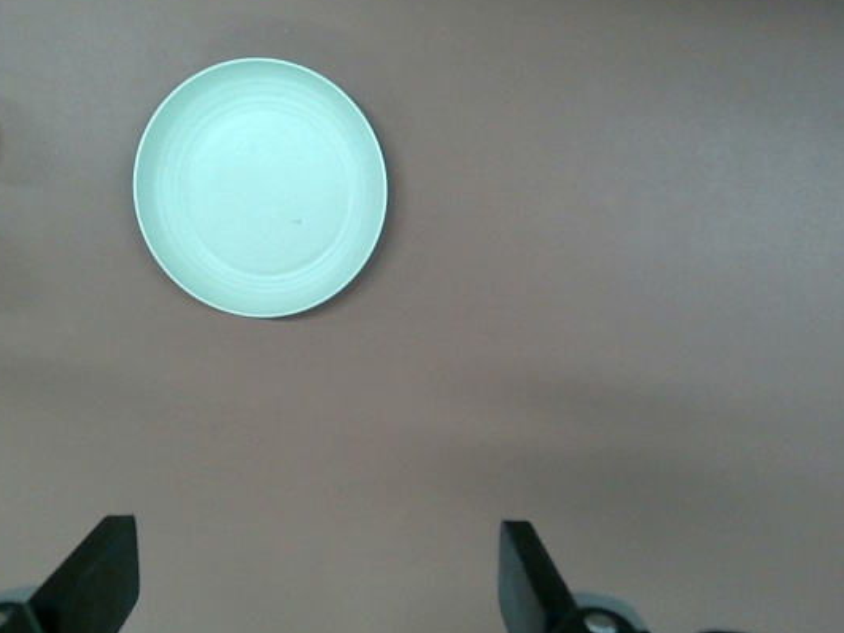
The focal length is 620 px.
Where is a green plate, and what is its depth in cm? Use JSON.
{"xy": [261, 188], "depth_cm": 56.5}
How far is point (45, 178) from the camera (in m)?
0.578
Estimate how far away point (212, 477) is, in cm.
61.8
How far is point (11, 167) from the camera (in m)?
0.577
